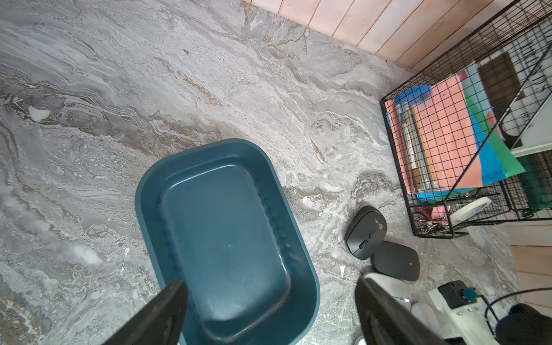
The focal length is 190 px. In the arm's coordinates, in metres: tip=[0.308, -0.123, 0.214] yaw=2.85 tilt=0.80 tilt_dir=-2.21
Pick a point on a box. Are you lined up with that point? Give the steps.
Box: at (224, 233)
Where the gripper would land, going straight down: (225, 251)
Gap right in the image ≈ -0.002 m
Gap up in the image ≈ 0.024 m
Image right, in the arm's axes = (cos(yaw), sin(yaw)) = (cos(2.85), sin(2.85)) = (-0.958, 0.287)
Image up, in the arm's axes = (-sin(yaw), cos(yaw)) = (-0.287, -0.958)
Move = gap right × image right + gap up × image up = -0.002 × (-0.958, 0.287) + 0.024 × (-0.287, -0.958) = (-0.005, -0.024) m
Target = tip + move = (0.308, -0.123) + (-0.005, -0.024) = (0.303, -0.147) m
Distance to move = √((-0.005)² + (-0.024)²) = 0.025 m
Lined up (within 0.02 m)? 0.025 ≥ 0.02, so no
